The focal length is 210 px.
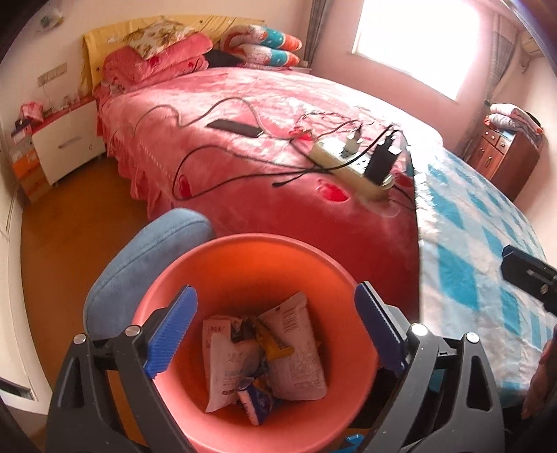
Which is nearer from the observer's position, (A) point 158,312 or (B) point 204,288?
(A) point 158,312

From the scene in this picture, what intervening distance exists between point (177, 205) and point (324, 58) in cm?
294.4

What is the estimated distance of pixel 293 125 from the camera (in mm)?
549

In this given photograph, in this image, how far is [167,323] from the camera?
0.075 meters

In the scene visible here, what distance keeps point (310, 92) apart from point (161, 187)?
2.766 ft

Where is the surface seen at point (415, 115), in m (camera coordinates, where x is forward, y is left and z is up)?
(1.895, -1.692, 1.347)

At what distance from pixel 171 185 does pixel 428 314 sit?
502mm

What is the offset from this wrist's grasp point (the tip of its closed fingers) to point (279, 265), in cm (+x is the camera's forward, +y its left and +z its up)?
(10.4, -0.5, -0.7)

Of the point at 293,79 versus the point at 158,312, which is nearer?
the point at 158,312

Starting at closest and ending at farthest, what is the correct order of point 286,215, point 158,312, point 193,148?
point 158,312 < point 286,215 < point 193,148

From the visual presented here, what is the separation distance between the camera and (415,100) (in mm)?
1788

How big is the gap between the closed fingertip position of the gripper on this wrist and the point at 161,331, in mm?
77

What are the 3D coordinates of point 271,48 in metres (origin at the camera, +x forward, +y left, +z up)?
(1.420, 0.038, 1.606)

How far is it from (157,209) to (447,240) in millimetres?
667

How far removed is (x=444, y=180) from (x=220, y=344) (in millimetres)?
393

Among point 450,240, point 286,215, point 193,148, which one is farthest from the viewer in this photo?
point 193,148

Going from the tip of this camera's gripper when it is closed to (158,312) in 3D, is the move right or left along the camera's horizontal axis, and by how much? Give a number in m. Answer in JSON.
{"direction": "left", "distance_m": 0.053}

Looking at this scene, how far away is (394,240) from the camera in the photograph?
27.3 centimetres

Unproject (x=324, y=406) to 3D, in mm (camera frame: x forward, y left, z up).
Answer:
(160, -51, -185)

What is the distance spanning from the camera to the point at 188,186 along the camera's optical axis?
1.306 feet

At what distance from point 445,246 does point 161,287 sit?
26.2 centimetres

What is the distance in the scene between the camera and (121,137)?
24.54 inches

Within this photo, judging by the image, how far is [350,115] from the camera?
71.9 cm

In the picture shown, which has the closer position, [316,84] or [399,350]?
[399,350]

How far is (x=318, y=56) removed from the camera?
2168mm

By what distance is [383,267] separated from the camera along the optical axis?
0.257 meters

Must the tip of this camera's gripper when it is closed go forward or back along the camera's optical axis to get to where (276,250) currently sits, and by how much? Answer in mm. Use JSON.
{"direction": "forward", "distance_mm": 92}
